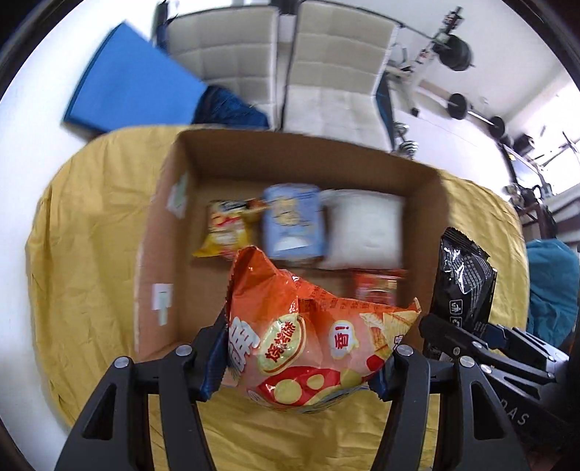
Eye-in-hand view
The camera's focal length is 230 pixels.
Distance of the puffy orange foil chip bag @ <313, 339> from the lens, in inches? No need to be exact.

3 in

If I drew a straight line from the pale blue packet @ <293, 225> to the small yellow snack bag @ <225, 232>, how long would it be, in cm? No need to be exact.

9 cm

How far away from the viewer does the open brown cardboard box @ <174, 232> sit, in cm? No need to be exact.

27 cm

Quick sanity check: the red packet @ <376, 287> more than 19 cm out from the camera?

yes

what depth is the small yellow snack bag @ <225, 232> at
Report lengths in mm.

290 mm

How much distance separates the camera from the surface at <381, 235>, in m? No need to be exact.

0.28 m

